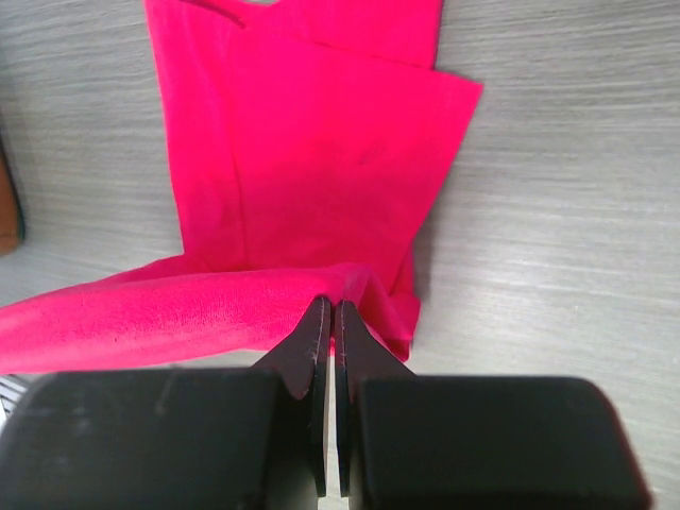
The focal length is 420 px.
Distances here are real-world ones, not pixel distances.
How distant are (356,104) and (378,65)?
28mm

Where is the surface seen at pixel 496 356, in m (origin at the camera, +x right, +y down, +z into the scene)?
(0.109, 0.072, 0.291)

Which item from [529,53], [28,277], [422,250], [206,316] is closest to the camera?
[206,316]

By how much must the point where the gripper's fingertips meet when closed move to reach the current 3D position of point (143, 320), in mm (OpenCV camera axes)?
(-91, 13, 46)

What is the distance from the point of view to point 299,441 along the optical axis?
5.5cm

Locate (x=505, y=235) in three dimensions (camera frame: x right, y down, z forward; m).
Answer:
(0.104, -0.012, 0.263)

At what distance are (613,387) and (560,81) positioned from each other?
19.1cm

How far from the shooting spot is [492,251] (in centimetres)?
27.0

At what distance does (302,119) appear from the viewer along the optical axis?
29.3cm

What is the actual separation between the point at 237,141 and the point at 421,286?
0.585 ft

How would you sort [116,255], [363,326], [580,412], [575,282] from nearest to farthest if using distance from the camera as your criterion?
[580,412], [363,326], [575,282], [116,255]

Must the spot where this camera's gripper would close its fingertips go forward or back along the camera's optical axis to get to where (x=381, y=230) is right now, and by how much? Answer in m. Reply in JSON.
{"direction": "forward", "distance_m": 0.142}

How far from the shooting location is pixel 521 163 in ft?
0.806

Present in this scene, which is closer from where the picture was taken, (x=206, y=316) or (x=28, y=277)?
(x=206, y=316)

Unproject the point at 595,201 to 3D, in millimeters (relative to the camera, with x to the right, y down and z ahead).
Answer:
(145, -30, 235)

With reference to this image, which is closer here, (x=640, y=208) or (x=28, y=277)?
(x=640, y=208)

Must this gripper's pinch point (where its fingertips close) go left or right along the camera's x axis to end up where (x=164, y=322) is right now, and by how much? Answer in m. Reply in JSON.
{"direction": "left", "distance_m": 0.080}

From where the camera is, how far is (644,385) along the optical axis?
0.254m

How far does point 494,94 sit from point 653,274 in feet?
0.450

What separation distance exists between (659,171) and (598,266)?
0.195 feet

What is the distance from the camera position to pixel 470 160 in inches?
10.16

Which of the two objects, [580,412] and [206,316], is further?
[206,316]

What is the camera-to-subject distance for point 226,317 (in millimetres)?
185

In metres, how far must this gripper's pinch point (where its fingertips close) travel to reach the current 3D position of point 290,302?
0.030

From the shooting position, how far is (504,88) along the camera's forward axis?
237 millimetres

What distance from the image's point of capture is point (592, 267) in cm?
24.6

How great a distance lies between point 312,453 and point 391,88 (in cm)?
24.2
